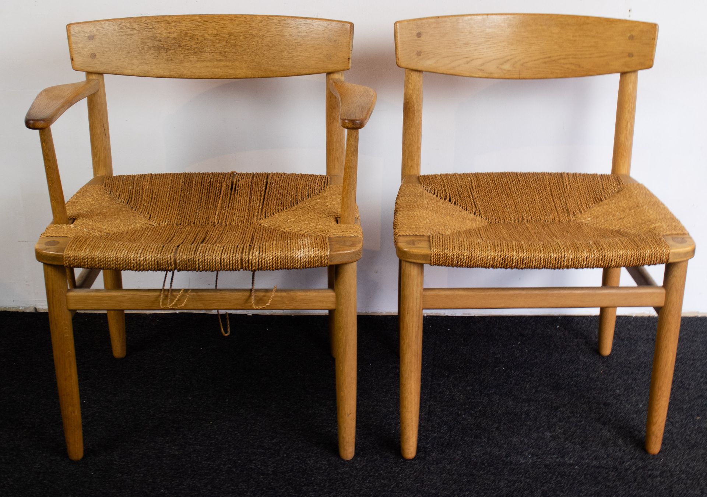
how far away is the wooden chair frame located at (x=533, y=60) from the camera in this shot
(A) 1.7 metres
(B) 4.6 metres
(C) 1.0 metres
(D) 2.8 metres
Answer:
(A)
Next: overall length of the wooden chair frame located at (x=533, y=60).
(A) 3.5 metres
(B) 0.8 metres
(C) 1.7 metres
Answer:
(B)
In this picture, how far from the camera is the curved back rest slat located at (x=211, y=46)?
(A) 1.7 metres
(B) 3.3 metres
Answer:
(A)
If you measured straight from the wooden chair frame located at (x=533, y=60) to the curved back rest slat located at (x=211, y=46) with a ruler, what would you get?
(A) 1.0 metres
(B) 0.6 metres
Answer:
(B)
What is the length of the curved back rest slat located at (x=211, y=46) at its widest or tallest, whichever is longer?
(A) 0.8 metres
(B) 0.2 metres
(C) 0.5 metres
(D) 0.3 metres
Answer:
(C)
